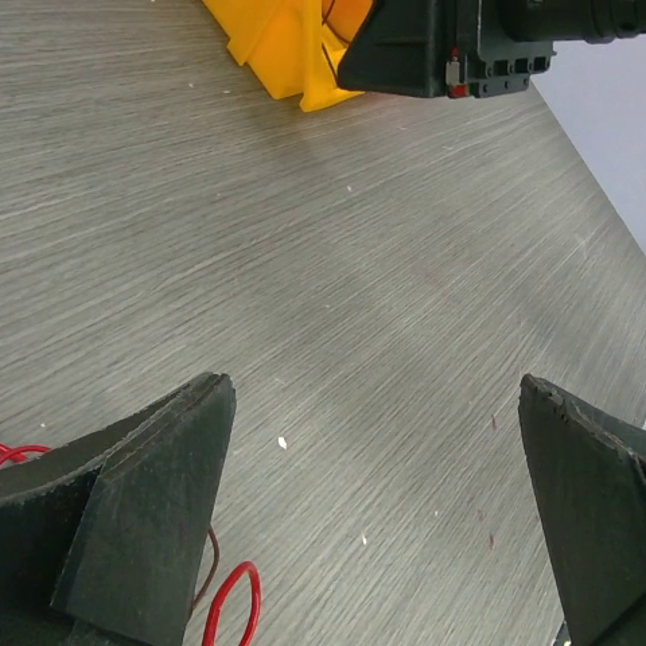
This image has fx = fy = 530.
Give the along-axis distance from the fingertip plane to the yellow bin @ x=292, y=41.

Still 22.2cm.

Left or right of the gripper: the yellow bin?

It's left for the yellow bin.

